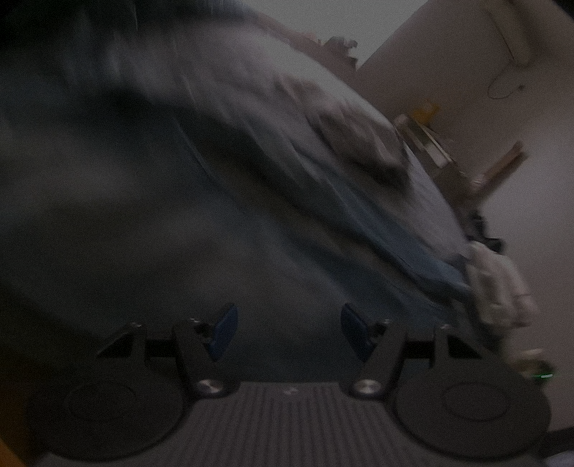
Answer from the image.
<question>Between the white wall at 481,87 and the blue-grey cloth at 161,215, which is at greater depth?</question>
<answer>The white wall.</answer>
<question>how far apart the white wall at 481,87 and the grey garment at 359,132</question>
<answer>2.624 m.</answer>
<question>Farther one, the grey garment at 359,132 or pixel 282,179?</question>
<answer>The grey garment at 359,132.</answer>
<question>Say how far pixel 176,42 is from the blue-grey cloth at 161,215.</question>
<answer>0.553 m.</answer>
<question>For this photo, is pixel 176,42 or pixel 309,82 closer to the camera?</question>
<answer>Pixel 176,42.</answer>
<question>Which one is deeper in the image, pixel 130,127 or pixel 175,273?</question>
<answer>Pixel 130,127.</answer>
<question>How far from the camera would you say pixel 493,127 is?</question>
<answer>1.832 m.</answer>
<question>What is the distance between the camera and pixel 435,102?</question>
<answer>2.088 m.</answer>
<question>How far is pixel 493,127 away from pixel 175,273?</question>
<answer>2.827 m.</answer>
